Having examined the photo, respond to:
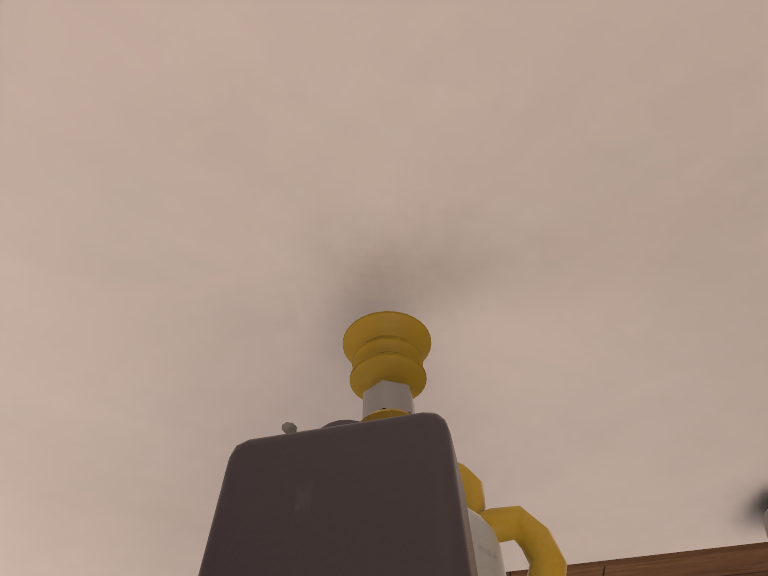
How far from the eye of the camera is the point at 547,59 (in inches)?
4.33

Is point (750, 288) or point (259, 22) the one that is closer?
point (259, 22)

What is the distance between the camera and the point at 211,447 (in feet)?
0.663

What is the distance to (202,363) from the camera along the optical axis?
0.170 meters

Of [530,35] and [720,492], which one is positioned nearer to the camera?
[530,35]

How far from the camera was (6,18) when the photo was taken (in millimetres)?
103

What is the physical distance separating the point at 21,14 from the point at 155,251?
0.062 meters

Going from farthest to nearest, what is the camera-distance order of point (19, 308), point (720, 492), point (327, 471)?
point (720, 492) > point (19, 308) > point (327, 471)

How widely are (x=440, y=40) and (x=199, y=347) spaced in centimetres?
12.3

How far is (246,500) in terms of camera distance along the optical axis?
0.198ft

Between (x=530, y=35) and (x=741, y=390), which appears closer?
(x=530, y=35)

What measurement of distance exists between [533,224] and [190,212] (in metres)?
0.097

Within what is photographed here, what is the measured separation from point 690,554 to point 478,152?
8.445 ft

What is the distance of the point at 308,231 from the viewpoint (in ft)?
0.450

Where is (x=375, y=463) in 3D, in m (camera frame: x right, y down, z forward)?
(-0.001, 0.022, 0.060)

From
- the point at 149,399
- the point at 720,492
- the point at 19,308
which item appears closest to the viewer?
the point at 19,308

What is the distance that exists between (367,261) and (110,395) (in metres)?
0.115

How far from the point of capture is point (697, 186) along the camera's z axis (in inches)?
5.16

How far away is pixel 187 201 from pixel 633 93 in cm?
11.7

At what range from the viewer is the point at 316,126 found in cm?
11.8

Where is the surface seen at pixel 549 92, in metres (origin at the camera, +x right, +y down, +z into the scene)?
(0.040, -0.047, 0.115)

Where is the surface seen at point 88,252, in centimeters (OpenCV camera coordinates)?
(-8.7, -1.0, 14.0)

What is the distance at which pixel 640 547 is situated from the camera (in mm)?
272
